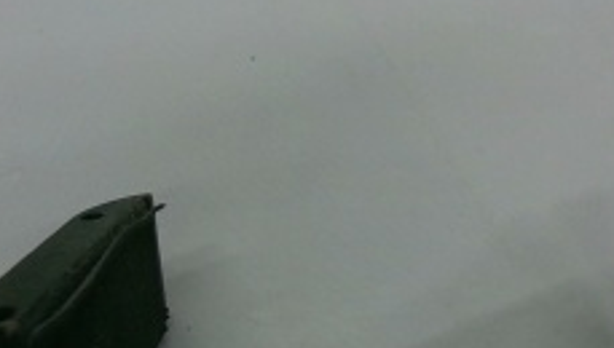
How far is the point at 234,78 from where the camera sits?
12.9 cm

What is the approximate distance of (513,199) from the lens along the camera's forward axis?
0.374 feet

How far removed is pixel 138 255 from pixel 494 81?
0.288 ft

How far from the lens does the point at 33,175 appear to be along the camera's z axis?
116mm

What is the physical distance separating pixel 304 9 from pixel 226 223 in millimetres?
59

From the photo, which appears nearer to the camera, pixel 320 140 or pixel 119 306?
pixel 119 306

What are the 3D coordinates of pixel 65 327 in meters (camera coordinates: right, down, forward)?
(-0.026, 0.017, 0.064)

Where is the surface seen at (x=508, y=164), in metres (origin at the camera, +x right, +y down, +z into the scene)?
(0.042, -0.002, 0.118)

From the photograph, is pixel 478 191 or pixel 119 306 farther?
pixel 478 191

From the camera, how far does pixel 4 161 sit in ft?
0.385

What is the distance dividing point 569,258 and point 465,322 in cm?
2.5

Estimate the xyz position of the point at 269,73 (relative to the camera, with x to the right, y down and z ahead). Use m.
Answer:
(-0.008, -0.022, 0.130)

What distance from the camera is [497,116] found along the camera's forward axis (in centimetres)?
12.5

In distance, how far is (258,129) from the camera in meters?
0.122

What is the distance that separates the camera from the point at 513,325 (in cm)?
10.1

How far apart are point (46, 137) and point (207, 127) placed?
1.24 inches

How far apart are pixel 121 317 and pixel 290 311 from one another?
3.3 cm

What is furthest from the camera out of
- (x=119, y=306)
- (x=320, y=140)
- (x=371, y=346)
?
(x=320, y=140)

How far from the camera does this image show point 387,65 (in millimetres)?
132

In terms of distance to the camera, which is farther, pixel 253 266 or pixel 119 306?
pixel 253 266

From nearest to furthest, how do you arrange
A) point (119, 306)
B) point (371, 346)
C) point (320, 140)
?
point (119, 306), point (371, 346), point (320, 140)

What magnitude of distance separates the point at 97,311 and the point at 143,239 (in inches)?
0.58

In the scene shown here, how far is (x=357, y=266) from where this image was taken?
107 millimetres
